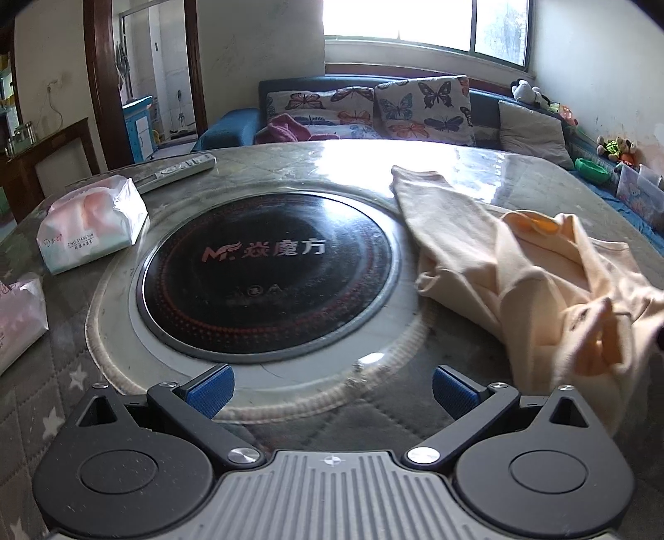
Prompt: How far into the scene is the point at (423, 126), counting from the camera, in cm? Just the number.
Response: 156.8

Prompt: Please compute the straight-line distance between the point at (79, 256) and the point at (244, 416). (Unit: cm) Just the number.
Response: 25.8

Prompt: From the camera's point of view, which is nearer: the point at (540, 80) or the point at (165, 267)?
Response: point at (165, 267)

